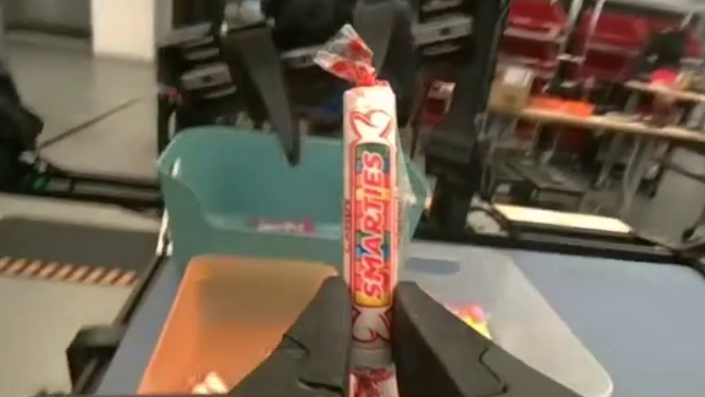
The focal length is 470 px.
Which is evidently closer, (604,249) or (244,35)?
(244,35)

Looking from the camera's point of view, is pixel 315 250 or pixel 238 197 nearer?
pixel 315 250

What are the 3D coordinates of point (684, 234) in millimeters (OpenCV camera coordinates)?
(2288, 252, 3302)

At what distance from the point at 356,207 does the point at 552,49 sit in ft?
14.22

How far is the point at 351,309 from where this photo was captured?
3.51 inches

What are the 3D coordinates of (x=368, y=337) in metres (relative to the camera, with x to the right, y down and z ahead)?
(0.003, 0.030, 0.099)

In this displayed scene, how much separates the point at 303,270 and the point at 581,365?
225 millimetres

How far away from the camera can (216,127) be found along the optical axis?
563mm

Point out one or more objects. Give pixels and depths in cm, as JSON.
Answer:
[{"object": "pink-and-white stick", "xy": [368, 230], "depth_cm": 10.4}]

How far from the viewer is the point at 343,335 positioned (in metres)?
0.07

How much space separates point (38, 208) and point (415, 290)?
2673mm

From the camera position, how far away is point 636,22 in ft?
13.86

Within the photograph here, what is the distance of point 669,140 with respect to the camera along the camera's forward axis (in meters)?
3.17

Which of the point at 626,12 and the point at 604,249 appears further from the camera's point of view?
the point at 626,12

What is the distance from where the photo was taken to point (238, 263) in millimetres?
398

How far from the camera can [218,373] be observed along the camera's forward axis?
1.171 ft

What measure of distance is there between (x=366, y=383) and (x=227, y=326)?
331 mm

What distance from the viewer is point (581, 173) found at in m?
4.15
